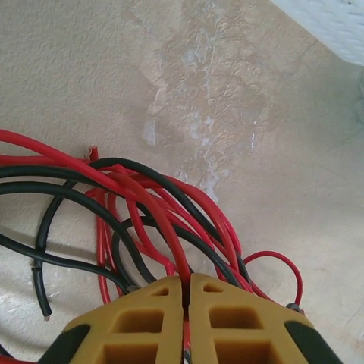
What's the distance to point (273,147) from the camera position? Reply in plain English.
It's 18.9 cm away.
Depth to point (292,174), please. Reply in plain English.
That's 20.8 cm.
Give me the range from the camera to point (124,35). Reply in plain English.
Approximately 11.3 cm.
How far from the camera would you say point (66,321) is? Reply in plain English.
The depth is 12.7 cm.
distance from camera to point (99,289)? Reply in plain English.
It's roughly 13.3 cm from the lens.
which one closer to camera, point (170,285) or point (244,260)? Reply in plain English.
Closer: point (170,285)
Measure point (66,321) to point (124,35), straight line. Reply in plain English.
About 12.1 cm, straight-line.
